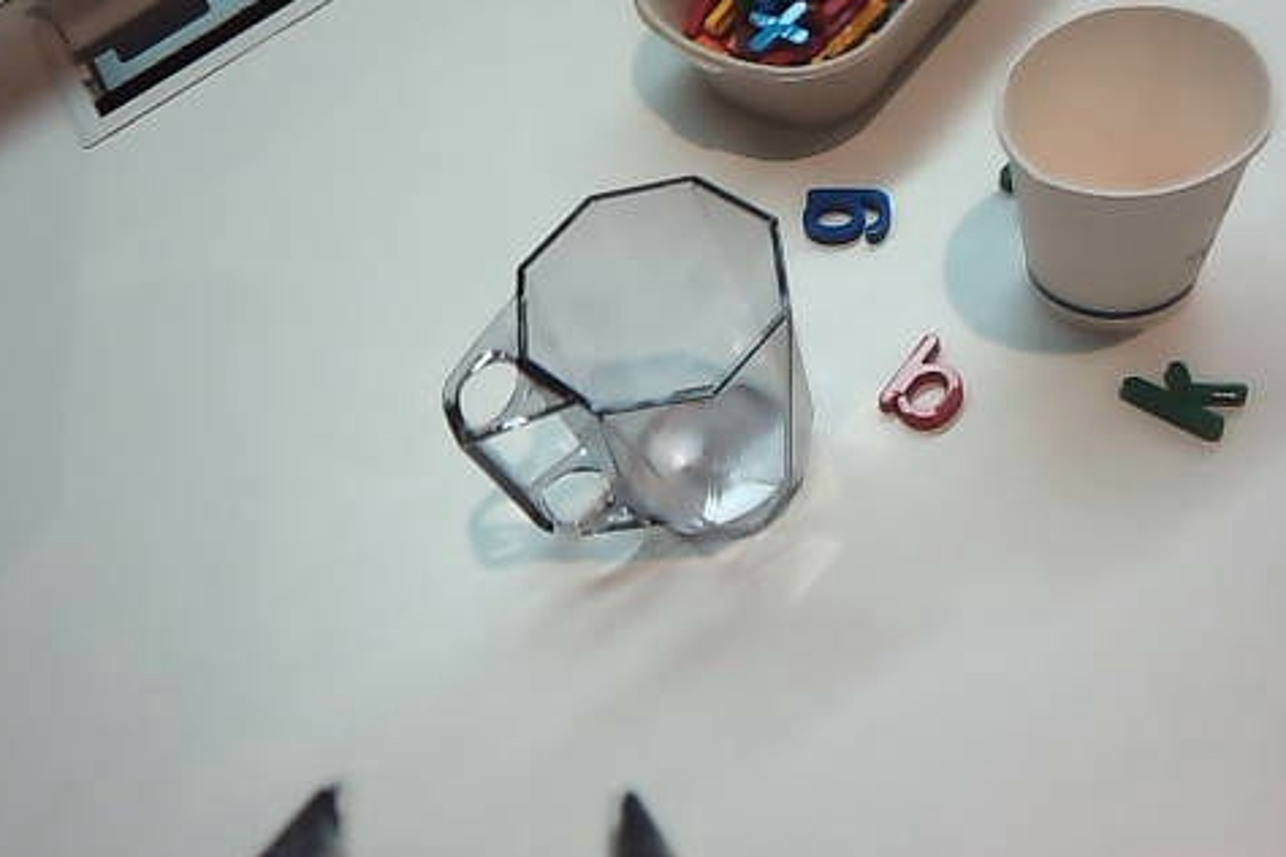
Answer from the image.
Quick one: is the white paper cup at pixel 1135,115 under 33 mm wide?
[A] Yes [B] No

[B] No

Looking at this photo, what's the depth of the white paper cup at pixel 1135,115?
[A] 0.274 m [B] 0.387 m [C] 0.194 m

[B] 0.387 m

